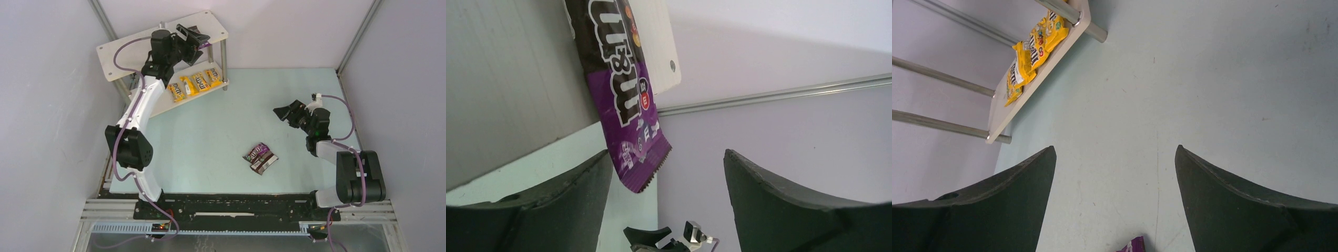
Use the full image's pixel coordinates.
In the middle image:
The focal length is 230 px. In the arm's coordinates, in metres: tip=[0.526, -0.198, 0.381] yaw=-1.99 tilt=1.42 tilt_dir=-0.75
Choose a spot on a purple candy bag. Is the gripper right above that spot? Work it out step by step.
Purple candy bag: at (624, 90)
Going straight down, the gripper lands at: (655, 155)
Error right in the picture ≈ -0.045 m
Error up in the picture ≈ 0.026 m
Picture right, in the arm's axes = (cos(yaw), sin(yaw)) = (cos(-1.99), sin(-1.99)) = (-0.407, -0.913)
Picture up, in the arm's axes = (-sin(yaw), cos(yaw)) = (0.913, -0.407)
Move = error right × picture right + error up × picture up = -0.045 × (-0.407, -0.913) + 0.026 × (0.913, -0.407) = (0.042, 0.031) m
New position = tip + move = (0.526, -0.198) + (0.042, 0.031) = (0.568, -0.167) m
Length of the move = √(0.042² + 0.031²) = 0.052 m
Lined up (within 0.02 m)? 0.052 ≥ 0.02, so no
